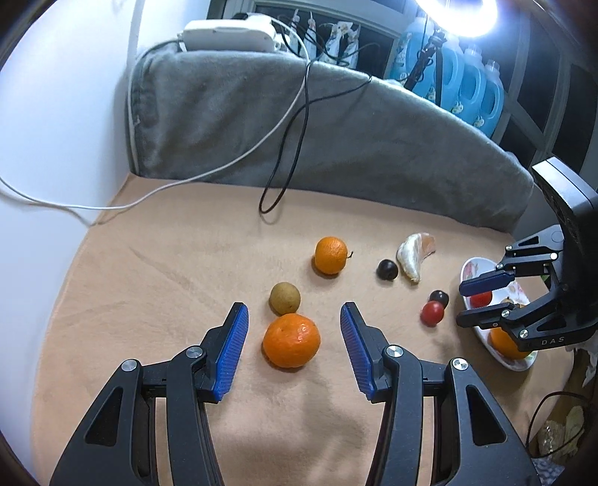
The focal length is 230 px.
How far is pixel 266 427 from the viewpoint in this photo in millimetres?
118

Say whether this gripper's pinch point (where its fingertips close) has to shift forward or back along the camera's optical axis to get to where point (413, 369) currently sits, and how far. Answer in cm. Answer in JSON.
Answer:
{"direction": "back", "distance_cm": 6.8}

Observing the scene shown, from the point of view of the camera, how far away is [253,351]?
15.8 cm

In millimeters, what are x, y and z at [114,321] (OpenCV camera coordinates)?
(-149, 60, 141)

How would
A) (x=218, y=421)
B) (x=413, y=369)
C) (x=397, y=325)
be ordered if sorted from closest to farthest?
1. (x=413, y=369)
2. (x=218, y=421)
3. (x=397, y=325)

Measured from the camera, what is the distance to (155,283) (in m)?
0.177

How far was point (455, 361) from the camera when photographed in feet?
0.202

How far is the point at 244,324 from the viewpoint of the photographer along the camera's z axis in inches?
4.58

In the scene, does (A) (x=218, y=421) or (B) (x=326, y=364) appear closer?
(A) (x=218, y=421)

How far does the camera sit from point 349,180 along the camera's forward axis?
329mm

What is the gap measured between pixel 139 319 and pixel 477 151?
1.702 ft

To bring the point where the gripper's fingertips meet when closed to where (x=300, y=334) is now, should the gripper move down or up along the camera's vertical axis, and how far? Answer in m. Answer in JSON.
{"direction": "down", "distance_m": 0.023}

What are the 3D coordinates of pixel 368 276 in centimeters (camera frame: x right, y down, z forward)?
(7.9, 2.9, 23.9)

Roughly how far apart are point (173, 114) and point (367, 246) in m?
0.299

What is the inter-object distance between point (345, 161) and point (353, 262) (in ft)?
0.498

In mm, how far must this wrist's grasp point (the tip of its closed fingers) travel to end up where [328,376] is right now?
71

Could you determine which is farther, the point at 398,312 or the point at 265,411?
the point at 398,312

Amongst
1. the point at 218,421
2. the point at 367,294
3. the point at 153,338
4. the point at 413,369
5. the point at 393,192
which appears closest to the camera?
the point at 413,369

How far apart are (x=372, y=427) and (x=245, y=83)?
359mm

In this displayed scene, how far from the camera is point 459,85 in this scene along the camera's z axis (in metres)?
0.380

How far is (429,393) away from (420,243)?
0.811ft

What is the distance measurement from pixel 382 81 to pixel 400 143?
0.316ft

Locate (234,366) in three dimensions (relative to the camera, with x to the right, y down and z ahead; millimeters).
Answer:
(-27, 52, 90)

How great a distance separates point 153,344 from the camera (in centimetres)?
14.0

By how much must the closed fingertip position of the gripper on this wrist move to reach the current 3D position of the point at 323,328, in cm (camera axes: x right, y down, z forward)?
(2.4, 3.2, 5.4)

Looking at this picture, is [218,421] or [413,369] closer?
[413,369]

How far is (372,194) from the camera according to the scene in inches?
13.79
